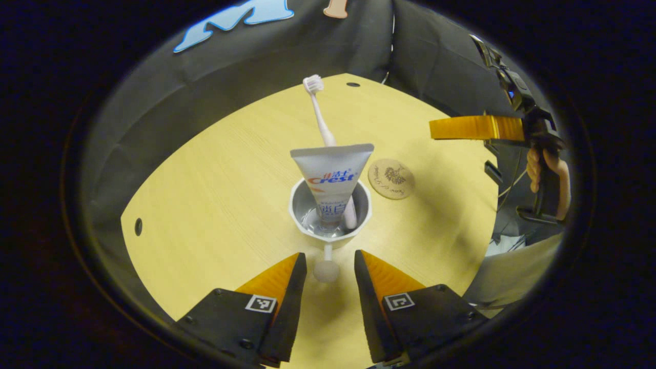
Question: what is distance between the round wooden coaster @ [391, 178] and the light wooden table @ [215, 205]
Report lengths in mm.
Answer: 300 mm.

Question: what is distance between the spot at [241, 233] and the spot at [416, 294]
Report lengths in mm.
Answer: 228 mm.

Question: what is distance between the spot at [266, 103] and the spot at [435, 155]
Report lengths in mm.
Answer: 445 mm.

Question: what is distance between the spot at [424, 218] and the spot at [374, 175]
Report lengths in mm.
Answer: 114 mm.

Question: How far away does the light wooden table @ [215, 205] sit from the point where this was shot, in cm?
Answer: 22.5 cm.

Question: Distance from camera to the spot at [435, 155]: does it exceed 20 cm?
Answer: Yes.

